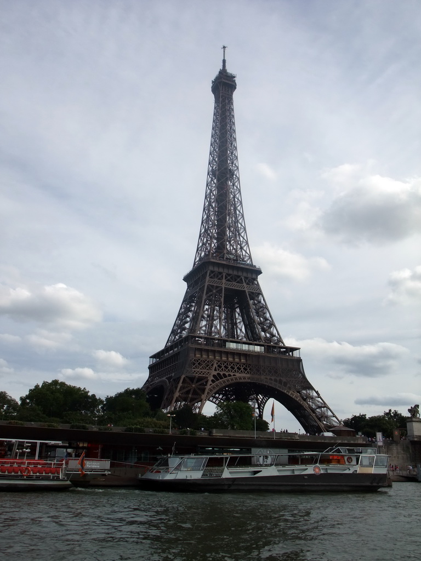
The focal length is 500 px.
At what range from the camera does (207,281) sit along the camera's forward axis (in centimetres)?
7744

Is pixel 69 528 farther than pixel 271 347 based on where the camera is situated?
No

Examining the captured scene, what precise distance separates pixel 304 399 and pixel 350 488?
30.6 m

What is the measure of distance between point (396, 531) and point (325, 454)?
68.5ft

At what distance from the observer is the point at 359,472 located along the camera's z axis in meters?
40.8

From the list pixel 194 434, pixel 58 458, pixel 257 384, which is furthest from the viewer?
pixel 257 384

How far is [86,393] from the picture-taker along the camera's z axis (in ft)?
252

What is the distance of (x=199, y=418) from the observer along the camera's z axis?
201 ft

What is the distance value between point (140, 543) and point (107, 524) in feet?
13.8

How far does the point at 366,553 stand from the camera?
17281mm

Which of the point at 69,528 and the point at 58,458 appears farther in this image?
the point at 58,458

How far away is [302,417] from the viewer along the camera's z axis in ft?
233

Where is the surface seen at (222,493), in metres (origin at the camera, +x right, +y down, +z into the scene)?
(0.85, 15.45, 36.50)

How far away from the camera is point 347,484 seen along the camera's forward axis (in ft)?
131

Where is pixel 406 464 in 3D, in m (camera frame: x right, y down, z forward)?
(25.66, 24.08, 65.88)

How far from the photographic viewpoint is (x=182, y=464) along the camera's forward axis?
38.9 m

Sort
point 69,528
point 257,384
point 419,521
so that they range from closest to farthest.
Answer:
point 69,528, point 419,521, point 257,384

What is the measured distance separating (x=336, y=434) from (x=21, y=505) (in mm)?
49205

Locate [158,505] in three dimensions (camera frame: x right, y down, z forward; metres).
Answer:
(-2.93, 12.60, 28.17)

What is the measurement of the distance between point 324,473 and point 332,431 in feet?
92.0

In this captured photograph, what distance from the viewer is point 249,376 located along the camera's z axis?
68.8 metres

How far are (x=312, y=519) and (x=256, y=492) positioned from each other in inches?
558
